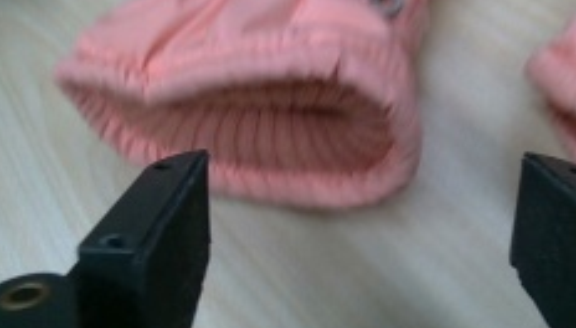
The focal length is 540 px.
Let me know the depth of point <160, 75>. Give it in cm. Roughly 13.4cm
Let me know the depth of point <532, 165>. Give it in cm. Roughly 9.2cm
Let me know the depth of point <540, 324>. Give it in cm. Roughly 13.3cm
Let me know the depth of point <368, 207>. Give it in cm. Roughly 15.4cm
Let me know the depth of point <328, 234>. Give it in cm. Roughly 15.3cm
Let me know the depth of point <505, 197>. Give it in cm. Roughly 14.8cm
